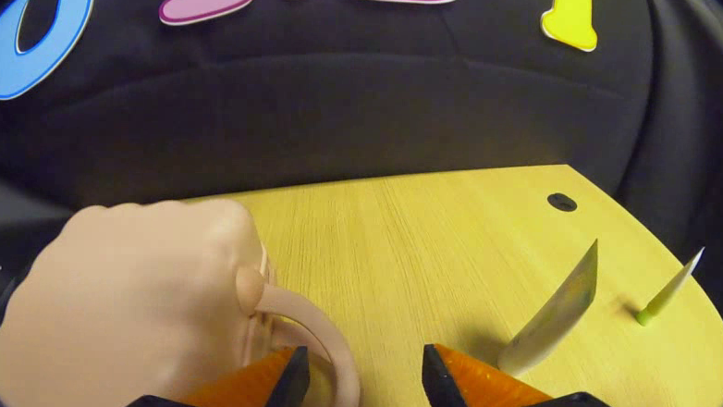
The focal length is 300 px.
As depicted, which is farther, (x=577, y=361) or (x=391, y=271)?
(x=391, y=271)

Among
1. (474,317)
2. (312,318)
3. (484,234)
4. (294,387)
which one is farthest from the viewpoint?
(484,234)

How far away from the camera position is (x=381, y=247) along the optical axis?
334 mm

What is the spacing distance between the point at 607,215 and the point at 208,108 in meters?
0.640

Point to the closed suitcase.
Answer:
(129, 308)

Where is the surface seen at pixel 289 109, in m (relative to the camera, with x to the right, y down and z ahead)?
(-0.094, -0.141, 0.365)

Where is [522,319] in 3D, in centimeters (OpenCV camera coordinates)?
(15.5, 12.5, 23.3)

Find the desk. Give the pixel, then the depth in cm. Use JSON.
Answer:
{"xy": [421, 248], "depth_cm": 32.8}

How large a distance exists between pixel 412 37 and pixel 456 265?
32.5 centimetres

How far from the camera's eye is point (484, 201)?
0.402 m

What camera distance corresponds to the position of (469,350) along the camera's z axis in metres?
0.214

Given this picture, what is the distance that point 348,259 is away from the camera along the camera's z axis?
320 millimetres

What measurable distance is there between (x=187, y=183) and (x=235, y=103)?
0.163m

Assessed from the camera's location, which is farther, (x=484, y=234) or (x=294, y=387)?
(x=484, y=234)

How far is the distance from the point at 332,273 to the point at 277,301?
0.129 m

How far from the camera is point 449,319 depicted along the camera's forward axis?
0.244m

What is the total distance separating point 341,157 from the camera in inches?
16.86

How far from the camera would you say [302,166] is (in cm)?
42.4

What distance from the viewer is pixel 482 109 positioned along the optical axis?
41.0 centimetres
